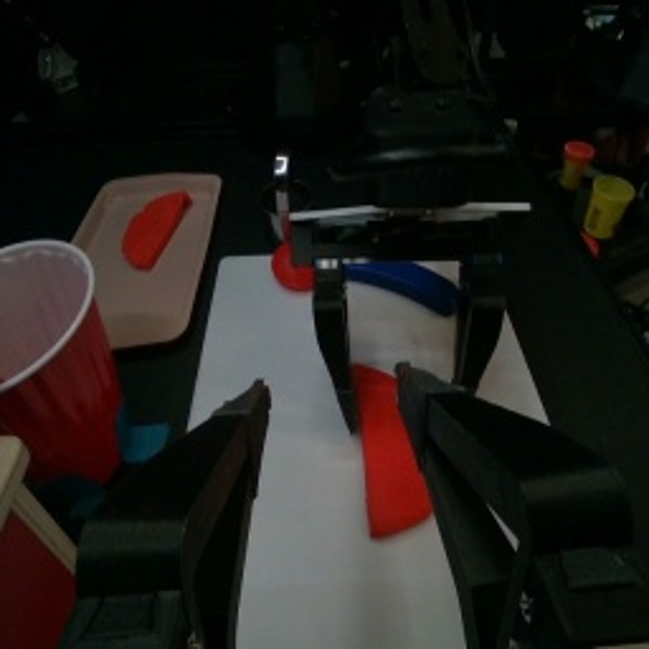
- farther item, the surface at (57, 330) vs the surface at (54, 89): surface at (54, 89)
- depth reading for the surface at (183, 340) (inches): 15.4
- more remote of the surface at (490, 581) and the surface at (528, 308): surface at (528, 308)
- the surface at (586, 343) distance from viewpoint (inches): 14.9
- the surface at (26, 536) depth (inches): 7.8
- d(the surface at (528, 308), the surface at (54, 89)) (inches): 33.6
